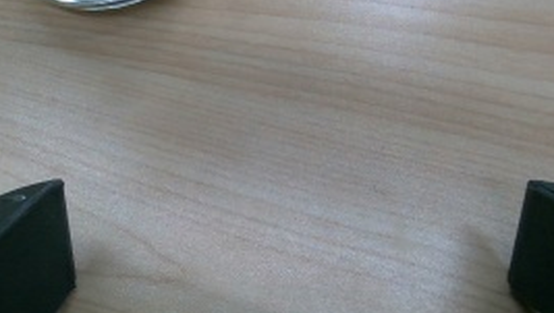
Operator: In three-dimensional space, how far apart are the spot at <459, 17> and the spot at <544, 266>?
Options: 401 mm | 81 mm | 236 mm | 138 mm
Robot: 81 mm
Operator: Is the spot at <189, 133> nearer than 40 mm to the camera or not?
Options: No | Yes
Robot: No
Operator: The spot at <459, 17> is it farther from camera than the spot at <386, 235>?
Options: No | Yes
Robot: Yes
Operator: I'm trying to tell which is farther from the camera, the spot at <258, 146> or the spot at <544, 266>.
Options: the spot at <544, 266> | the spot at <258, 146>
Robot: the spot at <258, 146>
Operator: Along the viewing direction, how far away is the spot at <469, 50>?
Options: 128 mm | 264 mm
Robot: 128 mm
